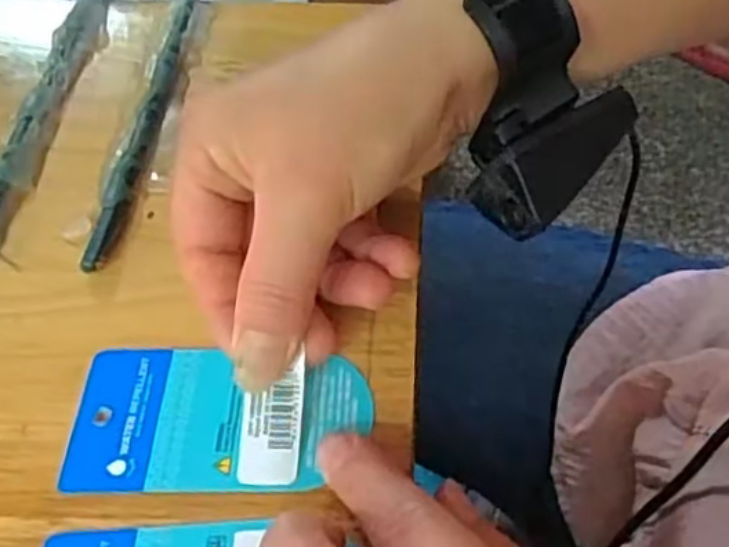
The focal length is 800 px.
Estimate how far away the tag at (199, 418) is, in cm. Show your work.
Edges: (73, 420), (375, 420)
Real size: about 9.7 cm
Size in pixels = 375 - 73 = 302 px
Distance = focal length * real size / size in pixels = 800 * 9.7 / 302 = 25.7 cm
